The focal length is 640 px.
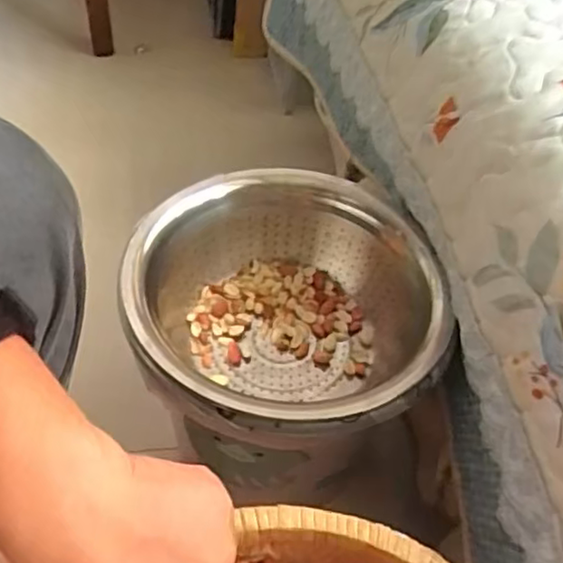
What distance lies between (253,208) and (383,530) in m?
0.334

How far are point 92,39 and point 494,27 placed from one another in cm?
93.8

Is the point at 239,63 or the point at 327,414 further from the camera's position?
the point at 239,63

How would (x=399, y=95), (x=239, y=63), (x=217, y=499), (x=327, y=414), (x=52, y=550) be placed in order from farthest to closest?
(x=239, y=63)
(x=399, y=95)
(x=327, y=414)
(x=217, y=499)
(x=52, y=550)

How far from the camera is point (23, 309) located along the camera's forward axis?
0.914 feet

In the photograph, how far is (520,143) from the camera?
0.416 m

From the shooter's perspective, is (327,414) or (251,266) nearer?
(327,414)

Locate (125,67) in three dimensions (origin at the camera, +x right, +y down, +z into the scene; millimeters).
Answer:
(-299, -411, 1225)

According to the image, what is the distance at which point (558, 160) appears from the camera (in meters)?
0.390

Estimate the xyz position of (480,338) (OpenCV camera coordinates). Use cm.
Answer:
(13.5, 3.9, 43.4)

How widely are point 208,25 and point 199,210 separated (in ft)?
3.349

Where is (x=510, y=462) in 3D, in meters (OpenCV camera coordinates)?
(0.143, 0.113, 0.398)

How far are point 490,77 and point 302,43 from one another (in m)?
0.410

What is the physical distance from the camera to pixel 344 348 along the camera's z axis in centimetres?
57.6

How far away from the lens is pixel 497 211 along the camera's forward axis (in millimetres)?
414

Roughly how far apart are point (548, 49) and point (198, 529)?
394mm

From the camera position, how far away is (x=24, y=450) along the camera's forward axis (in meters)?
0.245

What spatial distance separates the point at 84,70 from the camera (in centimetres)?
122.6

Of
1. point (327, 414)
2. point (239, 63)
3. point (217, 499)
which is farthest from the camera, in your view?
point (239, 63)

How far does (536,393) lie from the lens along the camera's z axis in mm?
366

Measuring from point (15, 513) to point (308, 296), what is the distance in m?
0.393

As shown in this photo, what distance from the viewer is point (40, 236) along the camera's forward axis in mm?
339

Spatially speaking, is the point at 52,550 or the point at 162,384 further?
the point at 162,384
